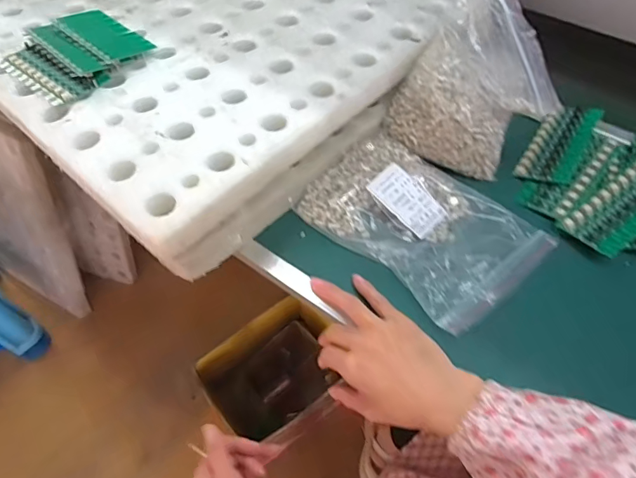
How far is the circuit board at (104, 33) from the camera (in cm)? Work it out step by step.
Edge pixels: (52, 21), (155, 47)
Real size ≈ 12.7 cm
Size in pixels = √((155 - 52)² + (47 - 21)²) = 106 px
Focal length ≈ 460 px
Depth = focal length · real size / size in pixels = 460 · 12.7 / 106 = 55.1 cm
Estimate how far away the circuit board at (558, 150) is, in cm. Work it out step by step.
Edge pixels: (514, 175), (603, 111)
Real size ≈ 13.2 cm
Size in pixels = √((603 - 514)² + (175 - 111)²) = 110 px
Depth = focal length · real size / size in pixels = 460 · 13.2 / 110 = 55.2 cm
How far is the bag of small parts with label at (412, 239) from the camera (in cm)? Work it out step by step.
Edge pixels: (340, 159), (511, 293)
Real size ≈ 22.9 cm
Size in pixels = √((511 - 340)² + (293 - 159)²) = 217 px
Depth = focal length · real size / size in pixels = 460 · 22.9 / 217 = 48.5 cm
